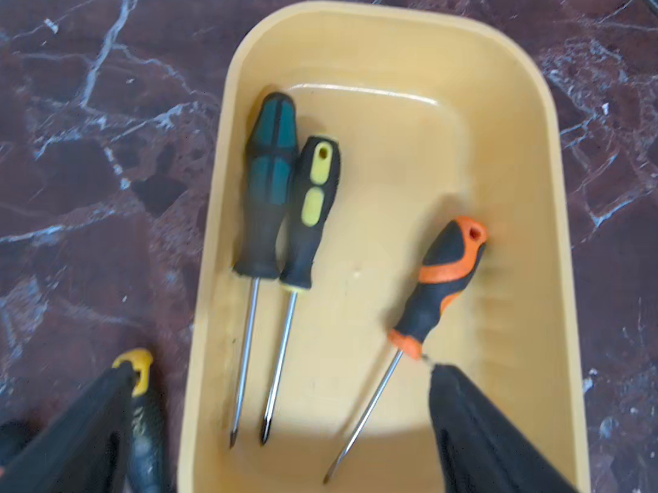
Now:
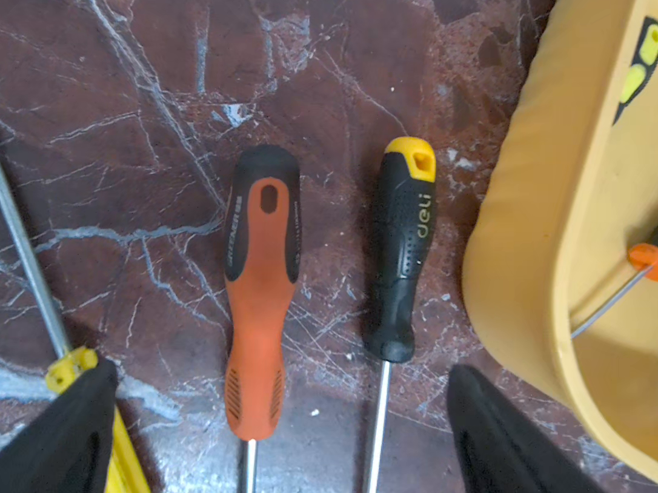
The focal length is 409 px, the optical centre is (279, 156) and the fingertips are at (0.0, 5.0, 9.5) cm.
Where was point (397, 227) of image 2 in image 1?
[124, 442]
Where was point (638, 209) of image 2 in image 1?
[388, 288]
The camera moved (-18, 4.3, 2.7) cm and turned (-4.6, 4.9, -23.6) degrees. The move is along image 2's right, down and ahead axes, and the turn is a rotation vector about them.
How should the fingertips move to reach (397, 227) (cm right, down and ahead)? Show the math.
Same point in image 1: (124, 442)
Lens distortion: small
With the camera's turn undone = (124, 442) rotated by (4.6, -4.9, 23.6) degrees = (-6, 317)
Disparity in x = -6 − 397 = -403 px
Pixels from centre = -6 − 279 = -285 px
Depth = (focal length × move right − pixels from centre × move ahead) / disparity = (409 × (-18) − (-285) × 2.7) / (-403) = (-7362 − (-769.5)) / (-403) = -6592.5 / (-403) = 16.4 cm
Right of the camera ≈ 4.7 cm
Down from the camera ≈ 2.7 cm
Offset = (right, down, depth) − fingertips = (4.7, 2.7, 16.4) − (0.0, 5.0, 9.5) = (4.7, -2.3, 6.9) cm
Between the fingers? no
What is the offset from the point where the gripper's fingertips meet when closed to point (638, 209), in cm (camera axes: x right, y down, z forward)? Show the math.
Same point in image 1: (388, 288)
Lens distortion: small
With the camera's turn undone = (388, 288) rotated by (4.6, -4.9, 23.6) degrees = (297, 276)
Disparity in x = 297 − 638 = -341 px
Pixels from centre = 297 − 279 = 18 px
Depth = (focal length × move right − pixels from centre × move ahead) / disparity = (409 × (-18) − 18 × 2.7) / (-341) = (-7362 − 48.6) / (-341) = -7410.6 / (-341) = 21.7 cm
Right of the camera ≈ 19.2 cm
Down from the camera ≈ 2.6 cm
Offset = (right, down, depth) − fingertips = (19.2, 2.6, 21.7) − (0.0, 5.0, 9.5) = (19.2, -2.4, 12.2) cm
Between the fingers? no
